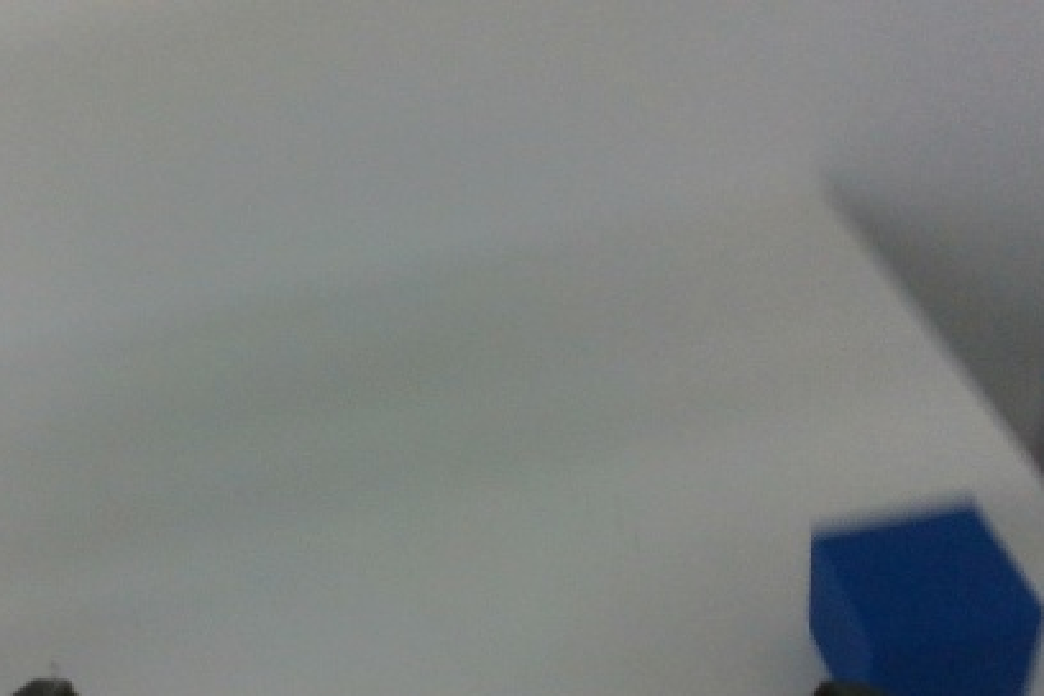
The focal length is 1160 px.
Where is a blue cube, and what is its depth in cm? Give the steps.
Pixel: (927, 612)
Endpoints: (815, 636), (1034, 596)
Span in the image = √((1034 - 815)² + (636 - 596)²) = 223 px
True span ≈ 6.7 cm
Depth = focal length · true span / span in the image = 1160 · 6.7 / 223 = 34.9 cm
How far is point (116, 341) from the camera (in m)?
0.612
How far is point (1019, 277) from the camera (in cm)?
68.0
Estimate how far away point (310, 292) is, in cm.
61.0
